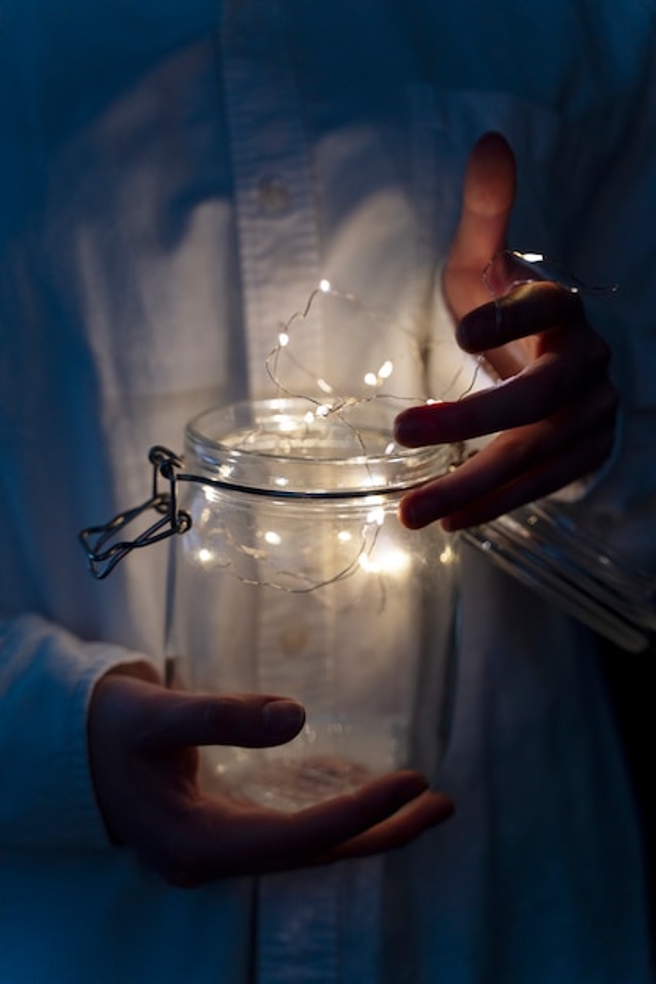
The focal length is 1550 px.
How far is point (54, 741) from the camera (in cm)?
61.9
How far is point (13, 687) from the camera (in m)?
0.630
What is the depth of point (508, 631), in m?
0.692
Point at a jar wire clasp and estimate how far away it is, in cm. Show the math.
Position in the image: (153, 533)
Edges: (90, 571), (181, 459)
Size in pixels = √((181 − 90)² + (571 − 459)²) = 144 px
True size ≈ 5.5 cm
Depth = focal length × true size ÷ size in pixels = 1550 × 5.5 ÷ 144 = 59.2 cm
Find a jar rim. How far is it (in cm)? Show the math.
Position in the image: (309, 448)
Edges: (186, 439), (453, 461)
Size in pixels = √((453 − 186)² + (461 − 439)²) = 268 px
True size ≈ 10.4 cm
Depth = focal length × true size ÷ size in pixels = 1550 × 10.4 ÷ 268 = 60.1 cm
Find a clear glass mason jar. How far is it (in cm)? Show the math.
Position in the image: (312, 594)
Edges: (274, 400), (350, 786)
Size in pixels = √((350 − 274)² + (786 − 400)²) = 393 px
True size ≈ 16.1 cm
Depth = focal length × true size ÷ size in pixels = 1550 × 16.1 ÷ 393 = 63.5 cm
